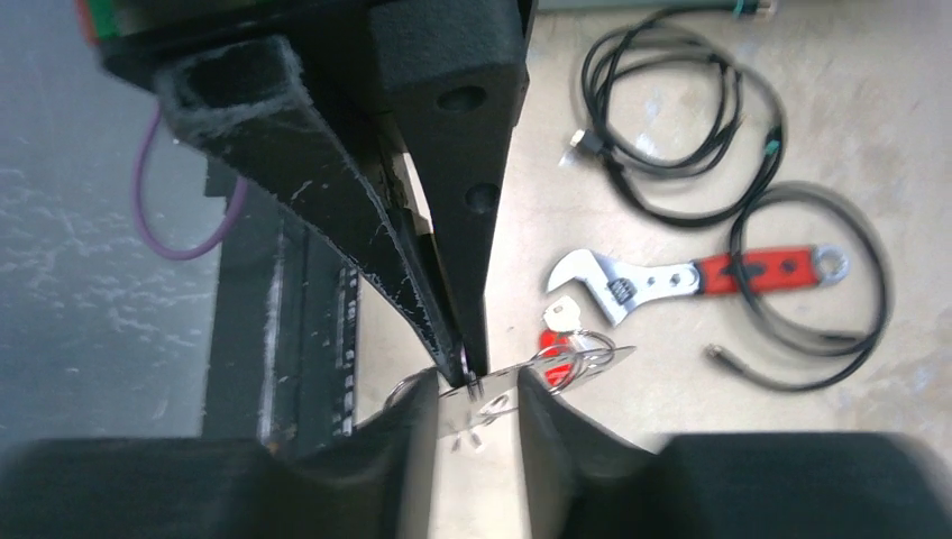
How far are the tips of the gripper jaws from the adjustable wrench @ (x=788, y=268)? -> 356 millimetres
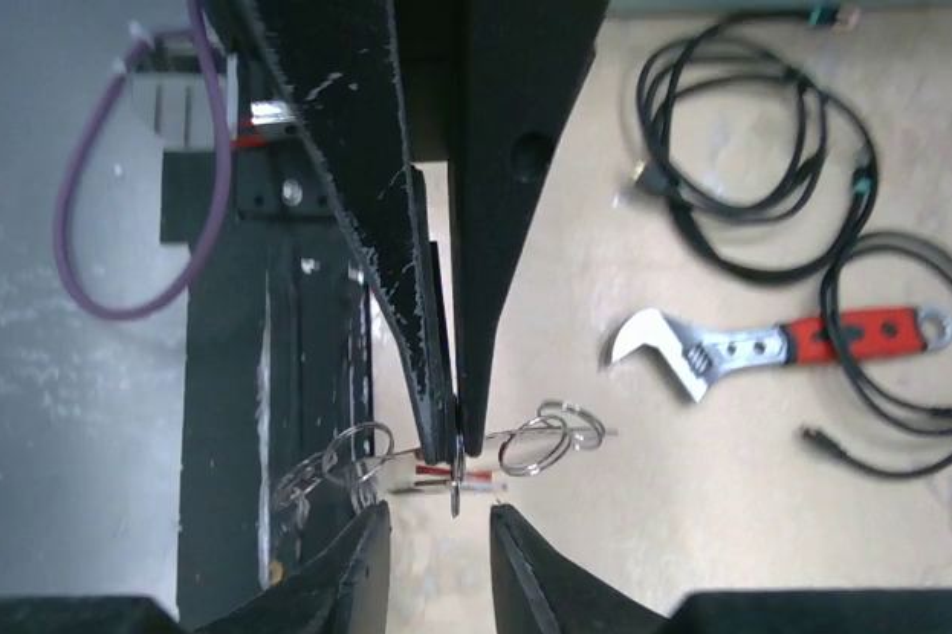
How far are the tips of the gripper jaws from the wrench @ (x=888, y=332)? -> 434 millimetres
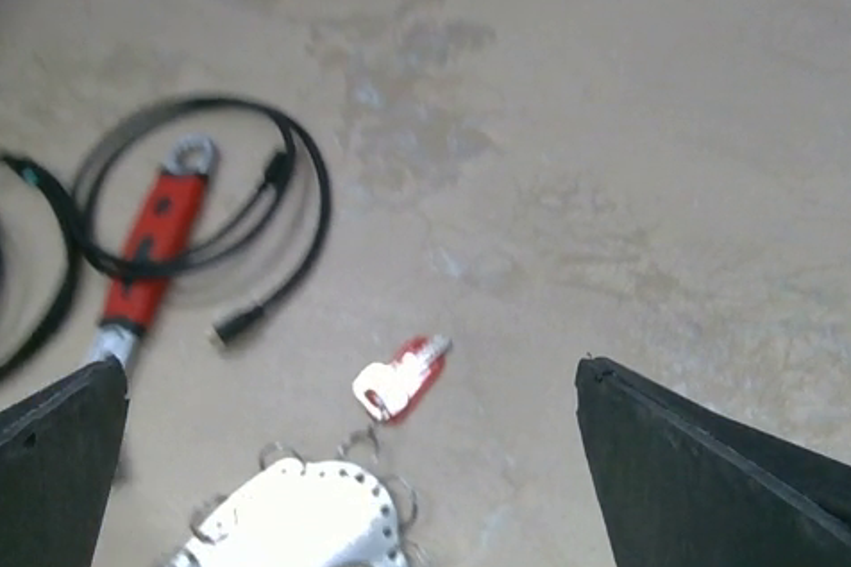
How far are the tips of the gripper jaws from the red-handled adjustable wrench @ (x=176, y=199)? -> 336 millimetres
